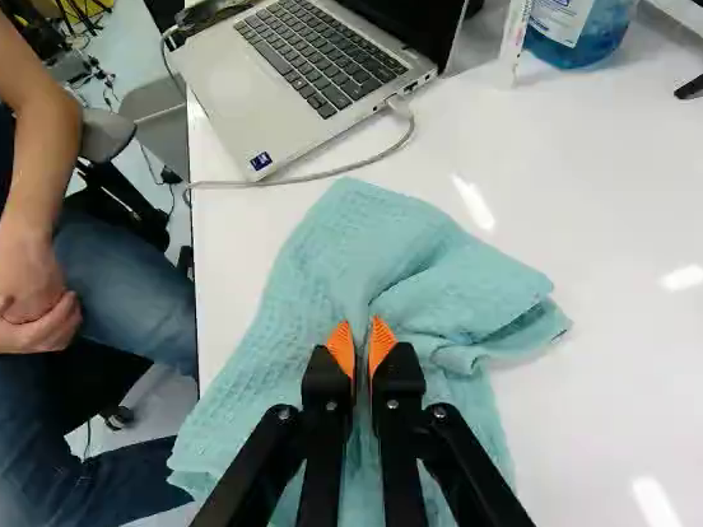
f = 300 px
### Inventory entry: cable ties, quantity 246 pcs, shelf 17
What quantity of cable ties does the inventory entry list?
The entry lists 246 pcs of cable ties.

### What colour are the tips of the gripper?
The gripper's tips are orange.

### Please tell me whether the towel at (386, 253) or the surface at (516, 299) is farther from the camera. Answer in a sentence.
The towel at (386, 253) sits farther back.

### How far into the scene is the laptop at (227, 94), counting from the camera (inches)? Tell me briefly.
Roughly 14.4 in from the viewpoint.

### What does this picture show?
A black gripper with orange tips is over a crumpled light blue-green cloth on a white table, with an open laptop behind it and a seated person in jeans at the left.

